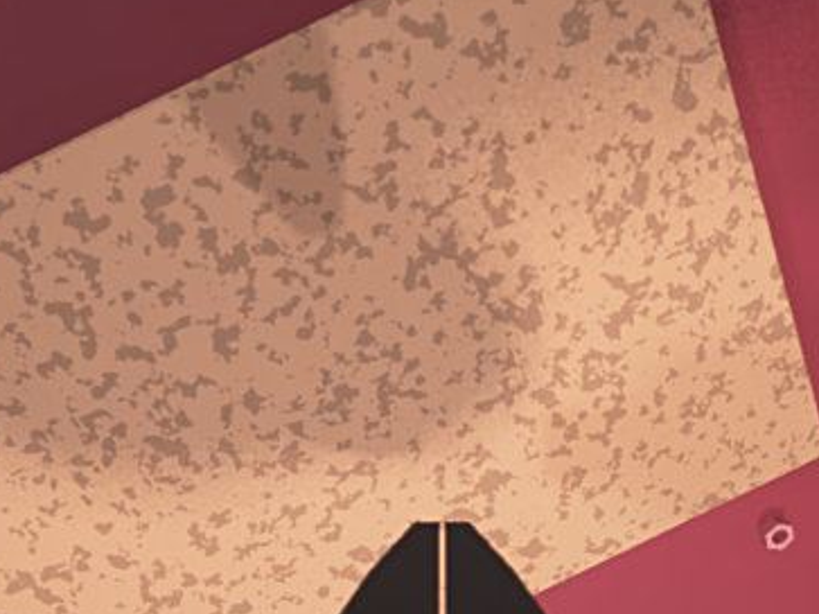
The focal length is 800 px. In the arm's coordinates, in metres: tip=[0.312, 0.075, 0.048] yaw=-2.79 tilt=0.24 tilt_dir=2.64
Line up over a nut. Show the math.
Nut: at (779, 536)
Going straight down, the gripper lands at: (402, 414)
Error right in the image: about 0.136 m
Error up in the image: about -0.081 m
Image right, in the arm's axes = (cos(yaw), sin(yaw)) = (cos(-2.79), sin(-2.79)) = (-0.939, -0.344)
Image up, in the arm's axes = (-sin(yaw), cos(yaw)) = (0.344, -0.939)
Move = error right * image right + error up * image up = 0.136 * (-0.939, -0.344) + (-0.081) * (0.344, -0.939) = (-0.156, 0.029) m
Target = tip + move = (0.312, 0.075) + (-0.156, 0.029) = (0.156, 0.104) m
Length of the move = sqrt((-0.156)^2 + 0.029^2) = 0.159 m
Lined up before moving (within 0.02 m)? 0.159 >= 0.02, so no
